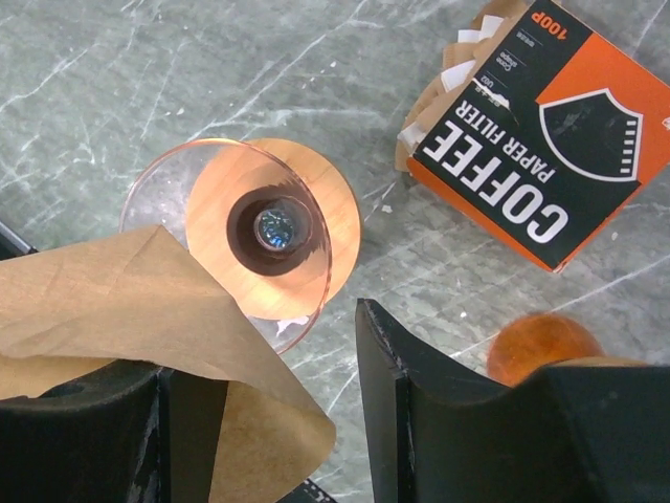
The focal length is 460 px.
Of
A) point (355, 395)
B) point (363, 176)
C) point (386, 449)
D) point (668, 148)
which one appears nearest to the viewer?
point (386, 449)

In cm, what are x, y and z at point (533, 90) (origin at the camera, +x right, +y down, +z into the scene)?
(13.0, -10.6, 30.4)

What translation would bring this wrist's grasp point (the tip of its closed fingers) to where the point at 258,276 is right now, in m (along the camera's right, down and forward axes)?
(-0.039, -0.001, 0.155)

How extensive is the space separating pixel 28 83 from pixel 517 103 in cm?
44.4

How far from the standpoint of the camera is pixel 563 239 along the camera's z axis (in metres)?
0.320

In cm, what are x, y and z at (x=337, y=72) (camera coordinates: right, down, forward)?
(0.2, -14.9, 37.8)

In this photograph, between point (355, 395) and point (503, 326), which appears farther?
point (355, 395)

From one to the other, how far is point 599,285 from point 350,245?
221mm

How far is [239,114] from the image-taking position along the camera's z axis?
39.8cm

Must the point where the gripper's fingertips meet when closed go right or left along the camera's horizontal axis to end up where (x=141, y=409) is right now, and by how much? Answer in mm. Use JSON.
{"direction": "left", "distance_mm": 17}

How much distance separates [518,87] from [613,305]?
0.642 ft

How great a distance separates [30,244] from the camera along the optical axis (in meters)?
0.459

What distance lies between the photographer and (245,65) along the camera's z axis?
389 mm

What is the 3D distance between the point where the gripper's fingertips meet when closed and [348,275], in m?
0.147

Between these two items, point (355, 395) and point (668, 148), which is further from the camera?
point (355, 395)

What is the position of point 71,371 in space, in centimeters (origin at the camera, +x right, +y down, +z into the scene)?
(-6.1, 2.8, 10.2)

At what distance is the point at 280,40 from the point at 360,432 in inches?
14.14

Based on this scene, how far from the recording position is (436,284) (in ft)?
1.294

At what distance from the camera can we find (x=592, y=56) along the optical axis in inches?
11.67

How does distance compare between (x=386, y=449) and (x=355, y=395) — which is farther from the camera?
(x=355, y=395)

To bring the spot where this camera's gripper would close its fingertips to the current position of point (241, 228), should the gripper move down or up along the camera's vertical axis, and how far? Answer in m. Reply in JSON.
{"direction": "up", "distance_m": 0.033}

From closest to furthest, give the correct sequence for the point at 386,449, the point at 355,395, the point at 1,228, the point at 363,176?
1. the point at 386,449
2. the point at 363,176
3. the point at 355,395
4. the point at 1,228

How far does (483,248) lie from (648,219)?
123mm

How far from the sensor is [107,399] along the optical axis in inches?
2.47

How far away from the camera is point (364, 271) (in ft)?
1.321

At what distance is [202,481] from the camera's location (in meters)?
0.102

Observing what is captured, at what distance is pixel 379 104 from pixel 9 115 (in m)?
0.369
